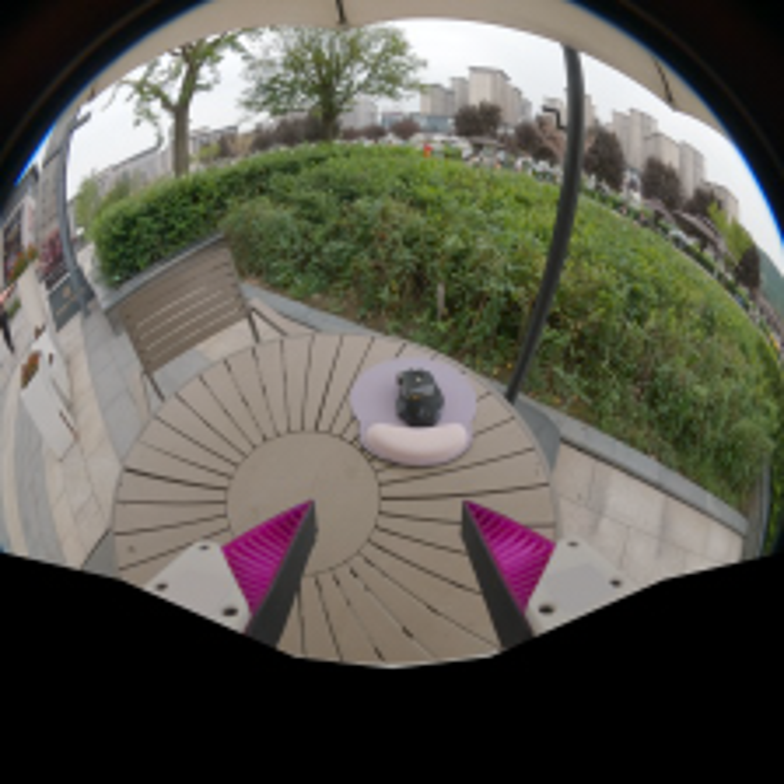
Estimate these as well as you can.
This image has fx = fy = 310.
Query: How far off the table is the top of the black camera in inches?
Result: 1.9 inches
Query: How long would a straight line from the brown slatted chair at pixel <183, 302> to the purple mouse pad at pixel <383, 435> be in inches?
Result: 36.1 inches
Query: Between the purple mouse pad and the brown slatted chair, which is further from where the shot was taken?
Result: the brown slatted chair
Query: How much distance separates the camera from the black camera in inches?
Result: 20.2 inches
